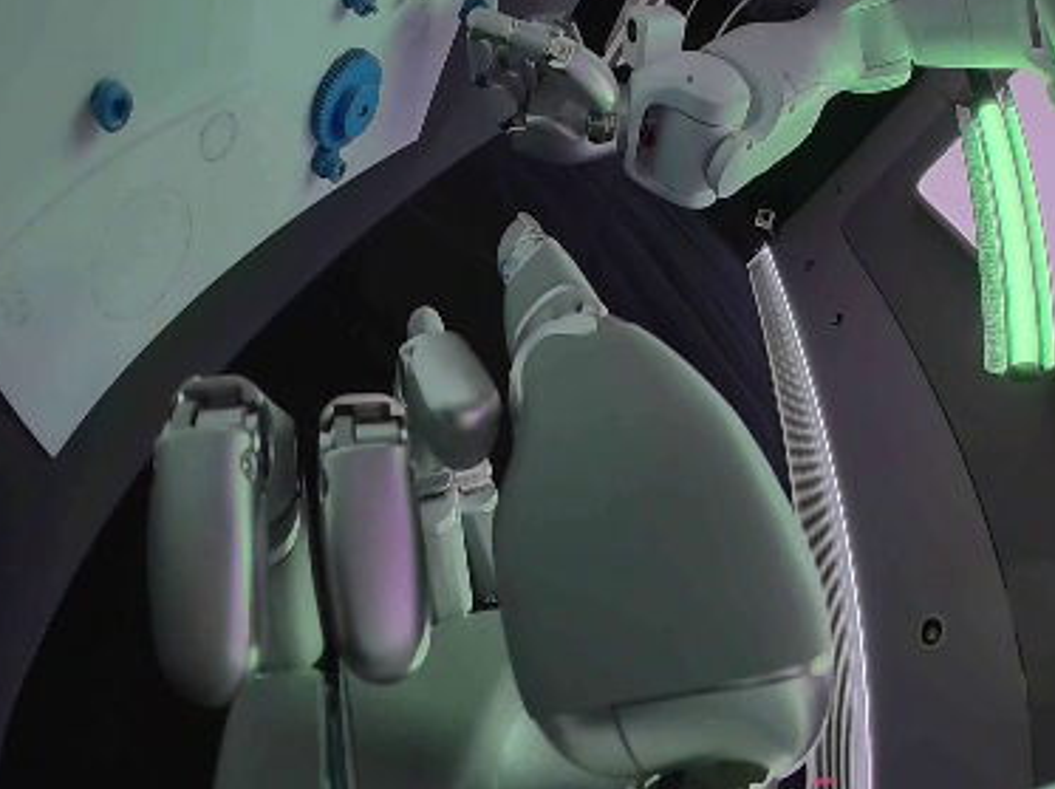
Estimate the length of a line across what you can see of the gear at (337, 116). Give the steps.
True span ≈ 8.1 cm
Endpoints: (311, 170), (369, 53)
Span in the image = √((369 - 311)² + (170 - 53)²) = 131 px
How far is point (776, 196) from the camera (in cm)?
242.9
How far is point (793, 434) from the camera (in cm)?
167.8
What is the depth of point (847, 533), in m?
1.17
